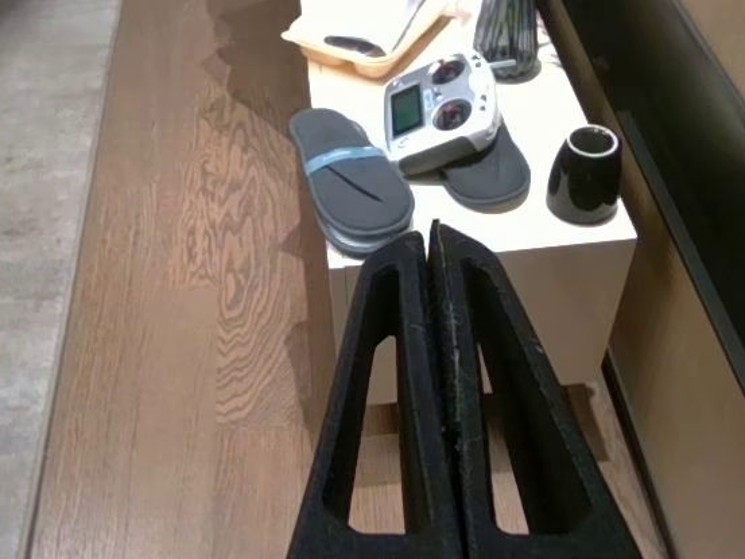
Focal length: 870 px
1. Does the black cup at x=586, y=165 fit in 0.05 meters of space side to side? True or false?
false
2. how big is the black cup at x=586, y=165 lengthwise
0.12 meters
